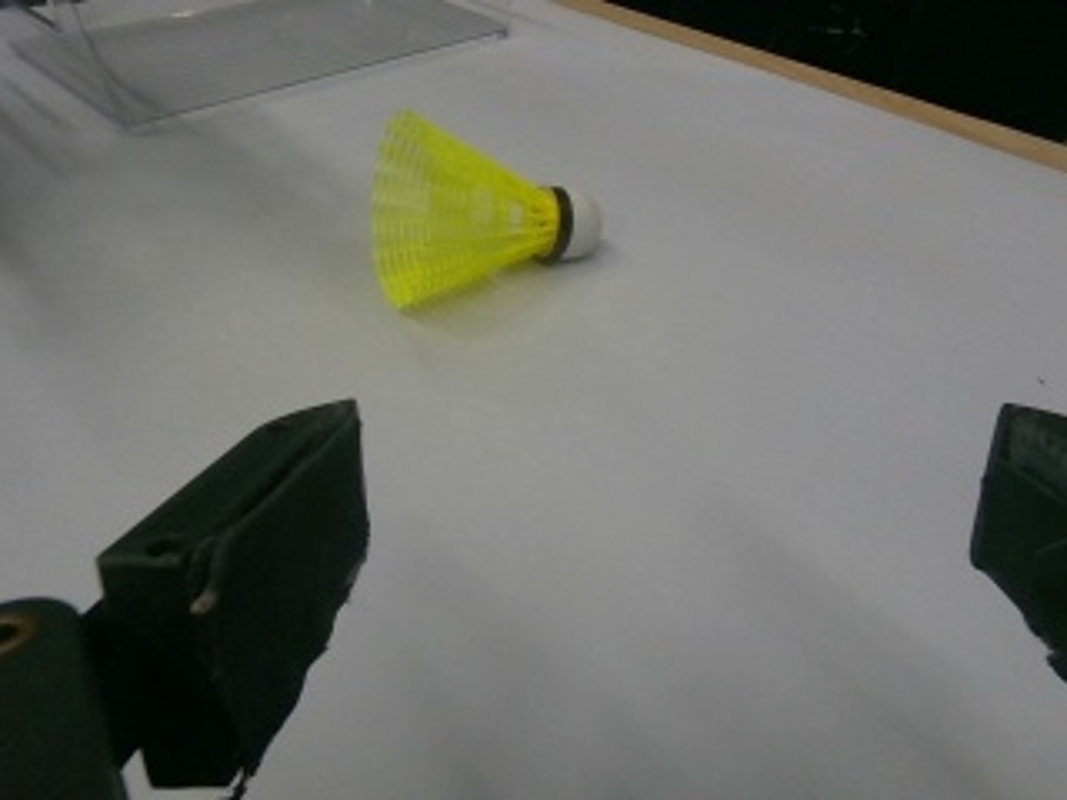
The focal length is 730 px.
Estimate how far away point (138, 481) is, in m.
0.19
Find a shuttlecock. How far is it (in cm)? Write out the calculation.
Pixel: (465, 211)
Edges: (435, 299), (500, 167)
Size in pixels = sqrt((500 - 435)**2 + (299 - 167)**2) = 147 px
Physical size ~ 5.1 cm
Distance from the camera = focal length * physical size / size in pixels = 730 * 5.1 / 147 = 25.3 cm
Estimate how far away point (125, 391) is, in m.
0.22
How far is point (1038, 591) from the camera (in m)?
0.08
